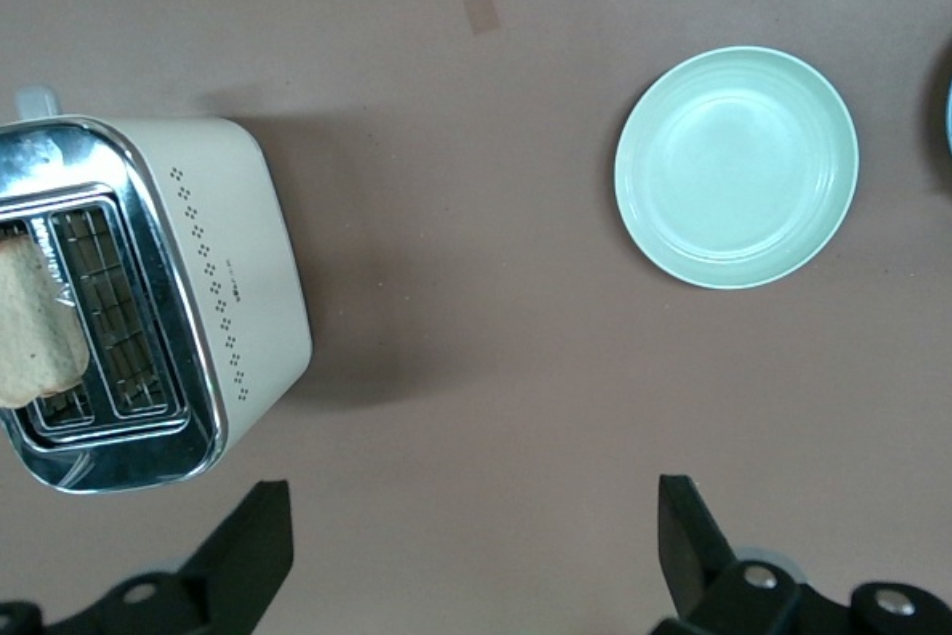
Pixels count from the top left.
[request] On a centred gripper, which side is a bumper pad against the toaster least needed, left or right?
[reply] right
[request] Should a centred tool travel towards or away from the left side of the frame to grab the toaster?
[reply] towards
